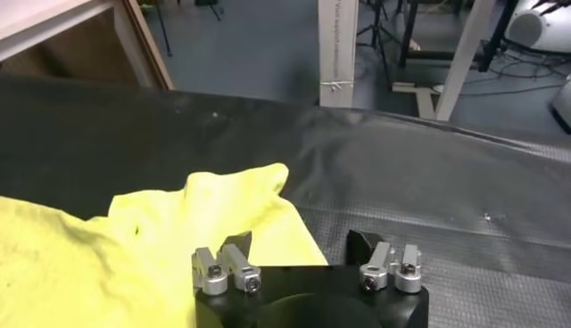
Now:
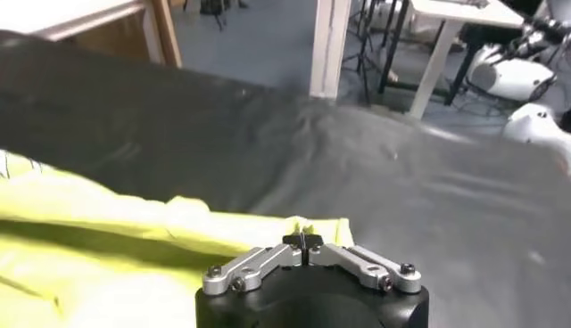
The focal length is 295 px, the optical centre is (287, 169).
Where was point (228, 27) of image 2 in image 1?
[225, 16]
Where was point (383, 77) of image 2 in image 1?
[403, 49]
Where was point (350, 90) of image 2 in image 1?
[366, 68]
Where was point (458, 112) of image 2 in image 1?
[497, 78]
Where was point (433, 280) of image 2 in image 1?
out of view
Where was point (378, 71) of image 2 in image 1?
[397, 42]
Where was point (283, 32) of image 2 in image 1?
[285, 13]
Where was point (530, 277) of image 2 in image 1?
out of view
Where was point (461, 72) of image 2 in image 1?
[498, 30]
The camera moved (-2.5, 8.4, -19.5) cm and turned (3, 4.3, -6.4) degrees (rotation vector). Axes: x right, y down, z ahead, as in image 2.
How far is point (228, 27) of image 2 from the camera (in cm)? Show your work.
Same point in image 1: (225, 16)
Lens distortion: small
Without the rotation = (225, 16) rotated by (-3, -4.3, 6.4) degrees = (220, 26)
Disparity in x = 220 - 228 = -8 px, too small to triangulate
Depth ≈ 318.7 cm
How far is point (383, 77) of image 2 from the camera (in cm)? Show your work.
Same point in image 1: (403, 49)
Lens distortion: small
Without the rotation = (403, 49) rotated by (-3, -4.3, 6.4) degrees = (387, 81)
Disparity in x = 387 - 383 = 4 px, too small to triangulate
Depth ≈ 216.7 cm
